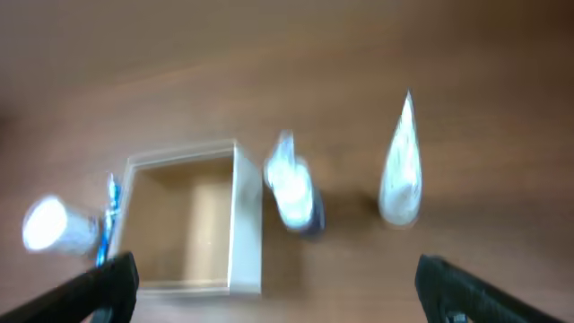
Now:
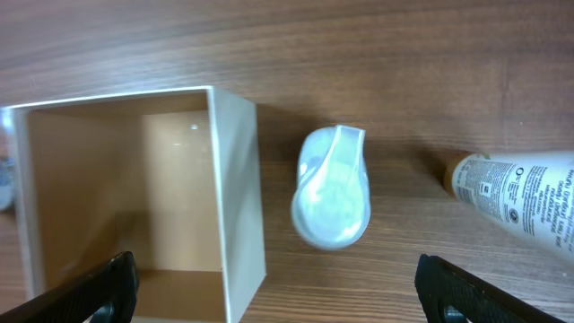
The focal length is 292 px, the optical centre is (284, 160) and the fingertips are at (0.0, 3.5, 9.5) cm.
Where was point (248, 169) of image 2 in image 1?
[254, 207]
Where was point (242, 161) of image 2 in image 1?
[251, 199]
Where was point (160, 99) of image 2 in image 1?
[206, 168]
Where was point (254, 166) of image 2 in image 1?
[258, 210]
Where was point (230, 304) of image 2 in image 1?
[231, 268]
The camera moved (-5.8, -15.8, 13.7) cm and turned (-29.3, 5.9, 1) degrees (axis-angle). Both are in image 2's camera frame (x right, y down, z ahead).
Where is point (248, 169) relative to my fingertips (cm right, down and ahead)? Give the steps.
Same point in image 1: (254, 207)
Lens distortion: small
Without the rotation = (254, 207) rotated by (29.3, -5.9, -1) degrees = (220, 53)
Disparity in y = 53 - 169 = -116 px
Pixels from centre = 53 - 160 = -107 px
Depth = (focal length * move down - pixels from centre * move ahead) / disparity = (292 * (-15.8) - (-107) * 13.7) / (-116) = (-4613.6 - (-1465.9)) / (-116) = -3147.7 / (-116) = 27.1 cm
Right of the camera = (x - centre x) * depth / focal length = (248 - 284) * 27.1 / 292 = -3.3 cm
Down from the camera = (y - centre y) * depth / focal length = (169 - 160) * 27.1 / 292 = 0.8 cm
Offset = (right, down, depth) - fingertips = (-3.3, 0.8, 27.1) - (0.0, 3.5, 9.5) = (-3.3, -2.7, 17.6) cm
Between the fingers? no
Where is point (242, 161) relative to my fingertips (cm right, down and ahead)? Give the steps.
Same point in image 1: (251, 199)
Lens distortion: small
Without the rotation = (251, 199) rotated by (29.3, -5.9, -1) degrees = (215, 44)
Disparity in y = 44 - 161 = -117 px
Pixels from centre = 44 - 160 = -116 px
Depth = (focal length * move down - pixels from centre * move ahead) / disparity = (292 * (-15.8) - (-116) * 13.7) / (-117) = (-4613.6 - (-1589.2)) / (-117) = -3024.4 / (-117) = 25.8 cm
Right of the camera = (x - centre x) * depth / focal length = (242 - 284) * 25.8 / 292 = -3.7 cm
Down from the camera = (y - centre y) * depth / focal length = (161 - 160) * 25.8 / 292 = 0.1 cm
Offset = (right, down, depth) - fingertips = (-3.7, 0.1, 25.8) - (0.0, 3.5, 9.5) = (-3.7, -3.4, 16.3) cm
Between the fingers? no
